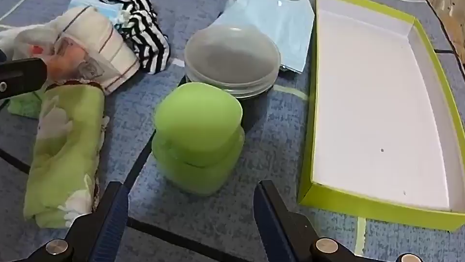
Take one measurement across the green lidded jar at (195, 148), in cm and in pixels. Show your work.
Actual size ≈ 7.0 cm
Opposite edges: (189, 192), (206, 84)
Size in the image = √((206 − 189)² + (192 − 84)²) = 109 px
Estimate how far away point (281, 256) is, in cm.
7.9
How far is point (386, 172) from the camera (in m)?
0.200
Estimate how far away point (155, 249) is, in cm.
17.6
